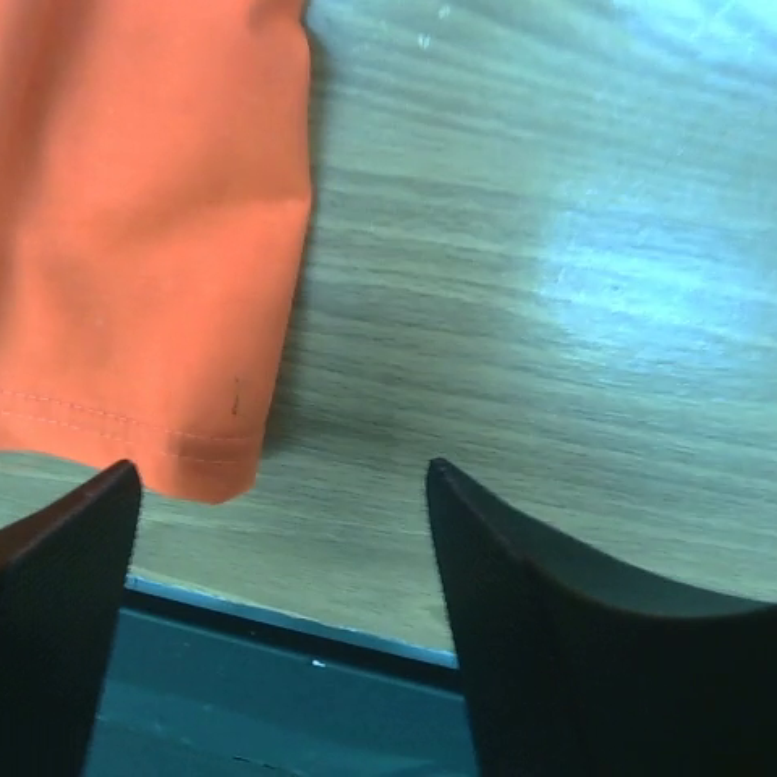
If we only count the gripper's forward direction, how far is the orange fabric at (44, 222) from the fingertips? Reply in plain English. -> Along where the gripper points, the separation between its tips and the orange fabric at (44, 222) is 5.2 cm.
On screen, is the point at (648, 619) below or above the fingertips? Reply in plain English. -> In the photo, the point at (648, 619) is below the fingertips.
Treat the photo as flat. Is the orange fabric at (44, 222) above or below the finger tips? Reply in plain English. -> The orange fabric at (44, 222) appears above the finger tips in the photo.
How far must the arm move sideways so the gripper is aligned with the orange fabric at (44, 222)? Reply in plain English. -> Taken left-right from the claw, the orange fabric at (44, 222) is located 5.8 cm to the left.
